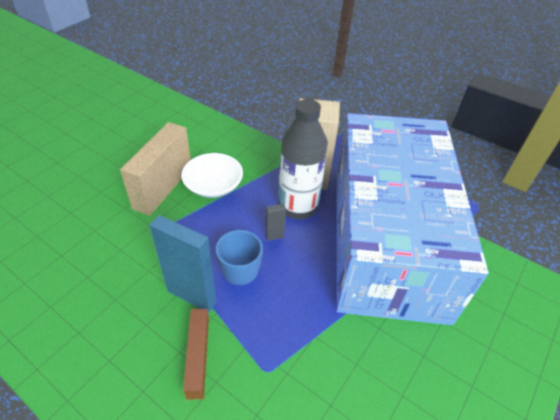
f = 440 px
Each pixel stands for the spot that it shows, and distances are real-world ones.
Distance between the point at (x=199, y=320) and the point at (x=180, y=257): 8.1 cm
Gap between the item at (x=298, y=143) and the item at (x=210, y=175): 5.7 cm
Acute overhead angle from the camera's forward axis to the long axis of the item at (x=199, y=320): 6 deg
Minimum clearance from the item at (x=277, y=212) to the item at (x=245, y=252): 3.1 cm
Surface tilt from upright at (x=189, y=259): 0 deg
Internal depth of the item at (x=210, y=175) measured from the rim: 2.4 cm
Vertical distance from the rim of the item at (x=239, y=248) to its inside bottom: 4.4 cm
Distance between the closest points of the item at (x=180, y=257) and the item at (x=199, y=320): 0.7 cm
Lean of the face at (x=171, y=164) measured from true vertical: 0 deg
